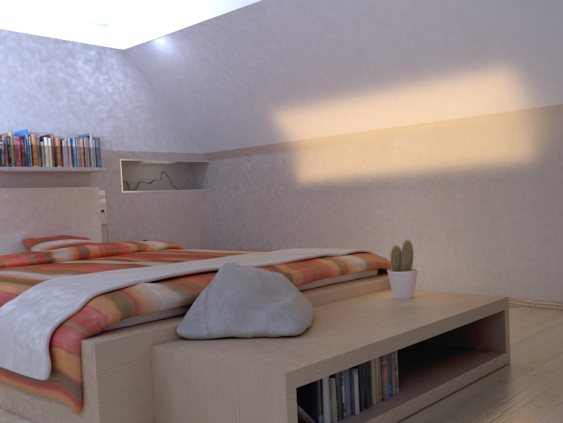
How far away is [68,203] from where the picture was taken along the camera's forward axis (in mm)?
5136

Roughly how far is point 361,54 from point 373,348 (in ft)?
9.26

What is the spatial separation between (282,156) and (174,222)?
125 cm

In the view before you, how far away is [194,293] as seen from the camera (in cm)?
244

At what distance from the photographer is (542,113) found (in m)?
4.04

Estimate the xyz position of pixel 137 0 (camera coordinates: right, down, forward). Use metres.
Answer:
(-1.10, -1.61, 4.91)

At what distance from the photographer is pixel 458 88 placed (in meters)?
4.22

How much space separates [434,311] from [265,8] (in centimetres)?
279

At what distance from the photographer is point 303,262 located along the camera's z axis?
307 cm

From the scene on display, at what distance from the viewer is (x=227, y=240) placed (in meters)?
6.22

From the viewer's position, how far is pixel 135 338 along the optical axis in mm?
2147

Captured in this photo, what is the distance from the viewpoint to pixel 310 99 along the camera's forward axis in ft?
16.4

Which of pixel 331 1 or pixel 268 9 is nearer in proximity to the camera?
pixel 331 1

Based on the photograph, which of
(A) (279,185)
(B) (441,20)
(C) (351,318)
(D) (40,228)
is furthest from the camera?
(A) (279,185)

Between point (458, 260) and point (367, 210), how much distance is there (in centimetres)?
88

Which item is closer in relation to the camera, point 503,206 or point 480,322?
point 480,322

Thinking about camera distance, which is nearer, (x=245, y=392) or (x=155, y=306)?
(x=245, y=392)

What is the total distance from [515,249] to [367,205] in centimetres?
126

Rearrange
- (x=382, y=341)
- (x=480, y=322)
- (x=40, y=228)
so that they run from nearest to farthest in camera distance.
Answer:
1. (x=382, y=341)
2. (x=480, y=322)
3. (x=40, y=228)

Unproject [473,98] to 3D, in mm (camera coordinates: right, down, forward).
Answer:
(1287, -754, 4217)

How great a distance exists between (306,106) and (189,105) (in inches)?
50.6

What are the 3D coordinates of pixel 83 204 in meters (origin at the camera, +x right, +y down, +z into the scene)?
(-1.63, -0.06, 5.23)

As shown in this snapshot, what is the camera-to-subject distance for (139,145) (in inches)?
227
